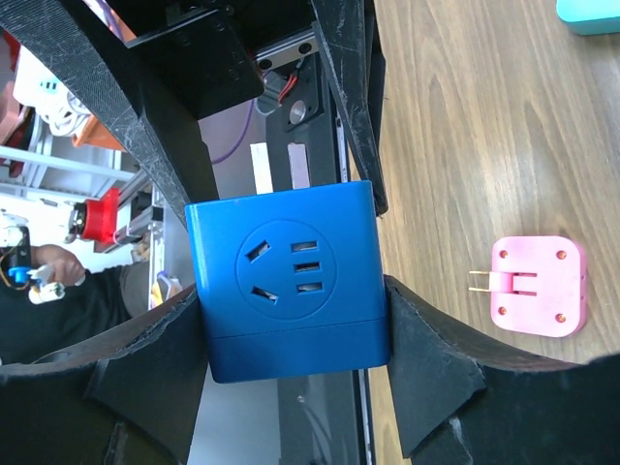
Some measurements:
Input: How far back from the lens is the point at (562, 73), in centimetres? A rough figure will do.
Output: 26
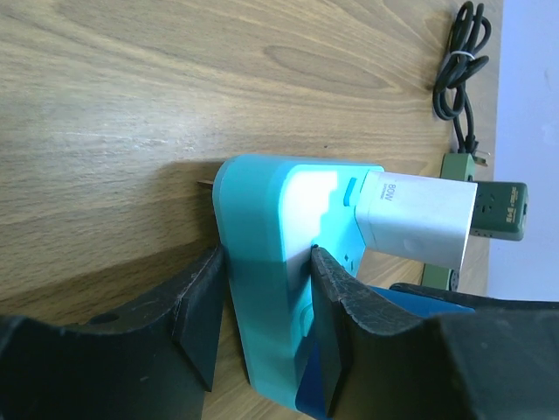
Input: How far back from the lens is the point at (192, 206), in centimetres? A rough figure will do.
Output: 15
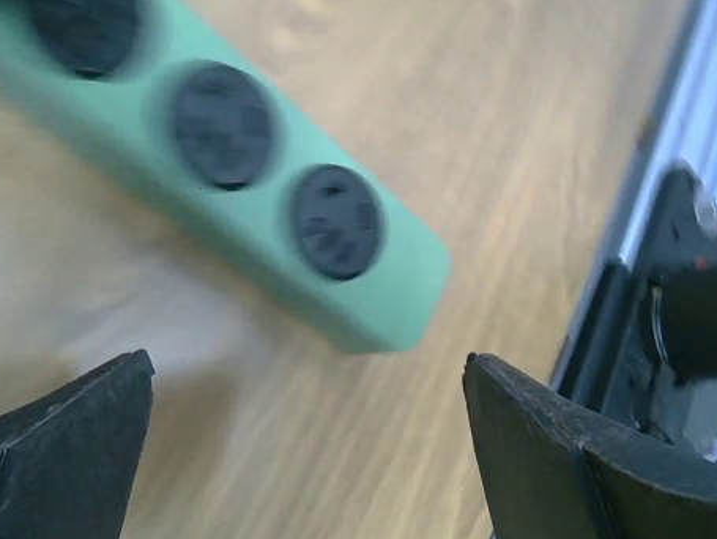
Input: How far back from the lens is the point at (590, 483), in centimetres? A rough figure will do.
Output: 8
